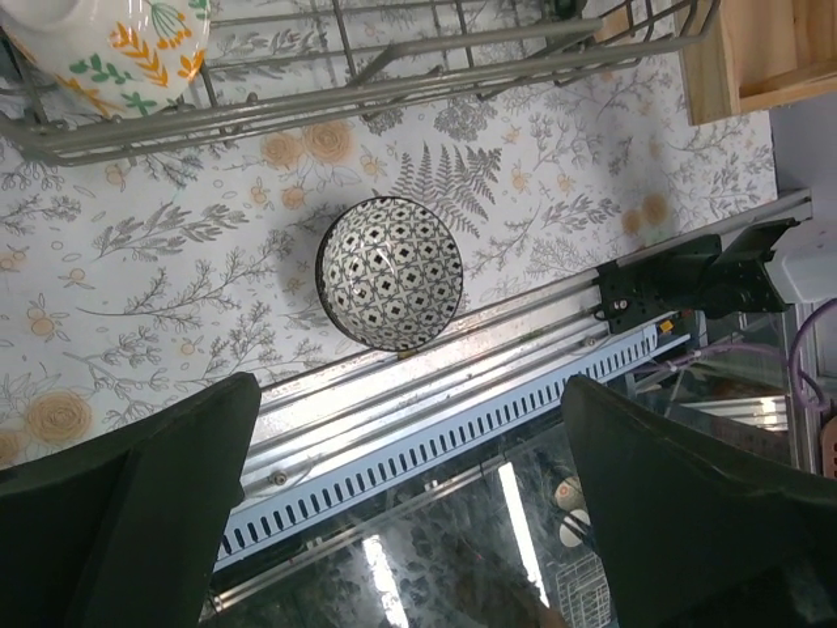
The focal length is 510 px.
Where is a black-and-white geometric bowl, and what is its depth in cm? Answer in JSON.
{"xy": [387, 258], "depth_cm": 37.4}
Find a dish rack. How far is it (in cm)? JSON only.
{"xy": [510, 33], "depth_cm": 24.4}
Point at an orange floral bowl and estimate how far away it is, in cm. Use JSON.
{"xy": [126, 58], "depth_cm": 26.8}
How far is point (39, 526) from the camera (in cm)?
6.5
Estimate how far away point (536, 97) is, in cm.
50.5
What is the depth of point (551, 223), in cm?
52.6
